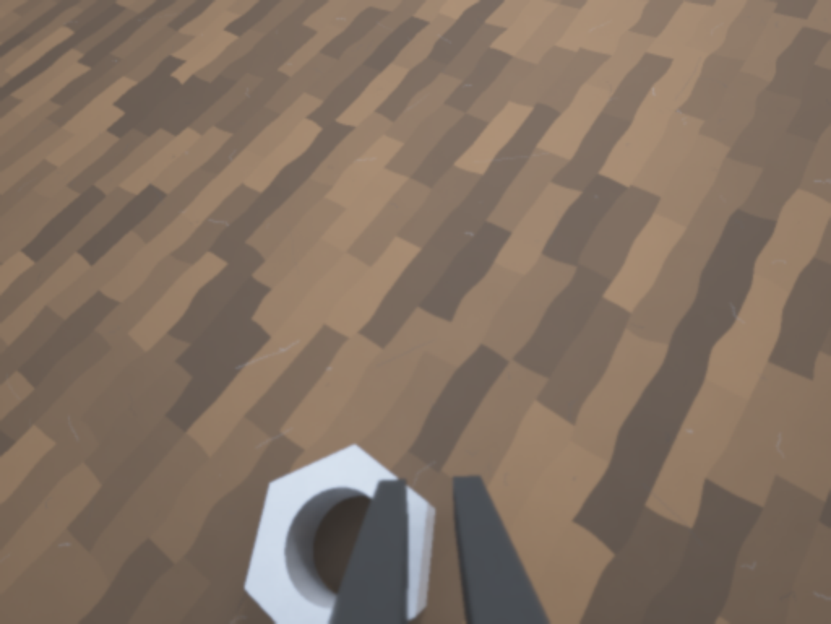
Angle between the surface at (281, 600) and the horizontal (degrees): 0
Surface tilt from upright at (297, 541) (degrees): 0
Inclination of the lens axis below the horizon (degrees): 62
